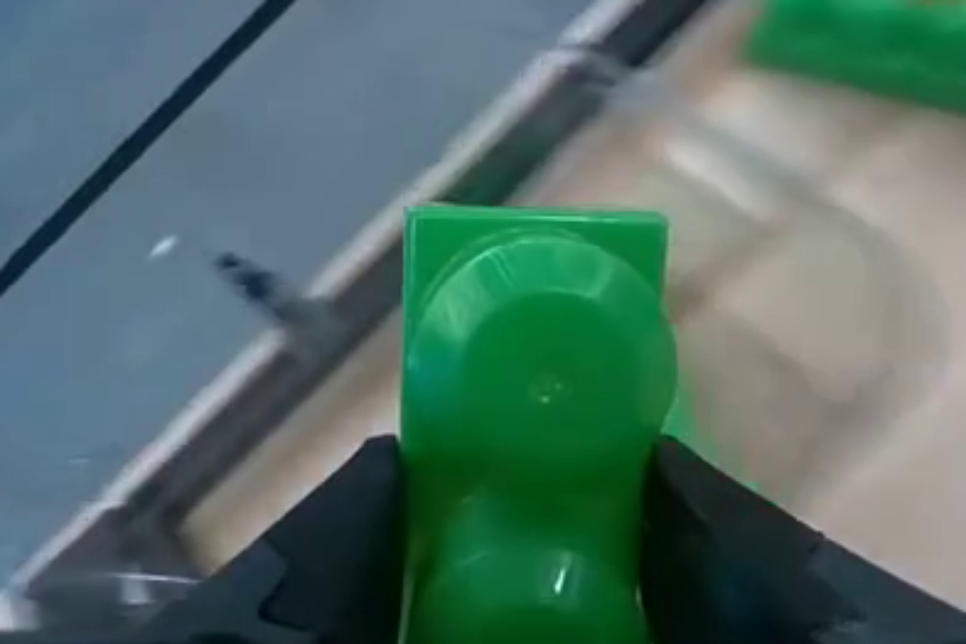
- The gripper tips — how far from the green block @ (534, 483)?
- It's 2.3cm.
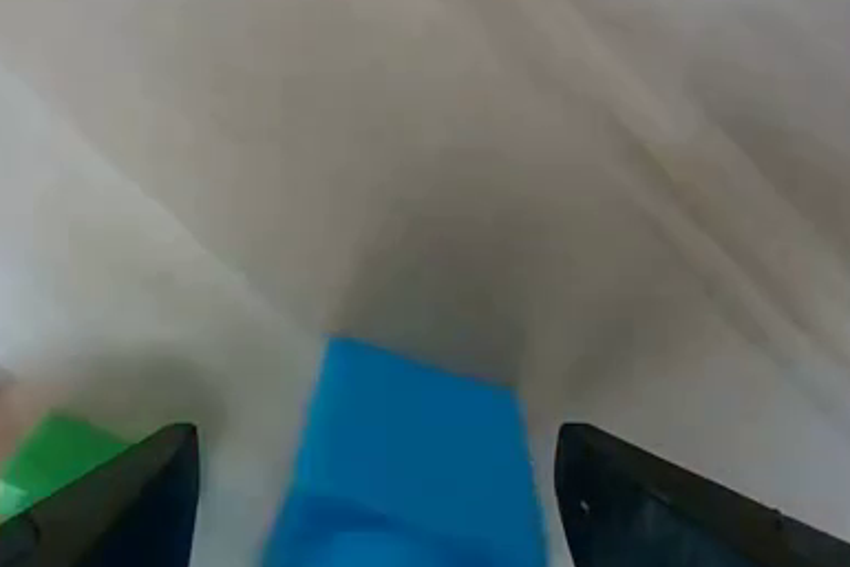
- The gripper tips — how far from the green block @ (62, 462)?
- It's 5.4cm.
